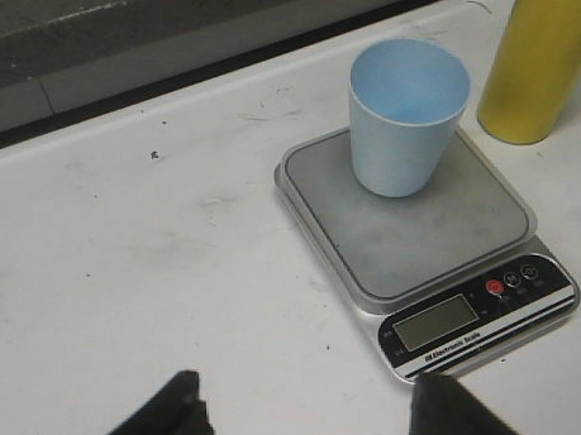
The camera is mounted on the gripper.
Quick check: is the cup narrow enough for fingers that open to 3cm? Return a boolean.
False
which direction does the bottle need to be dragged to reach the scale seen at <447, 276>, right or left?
left
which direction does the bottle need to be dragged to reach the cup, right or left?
left
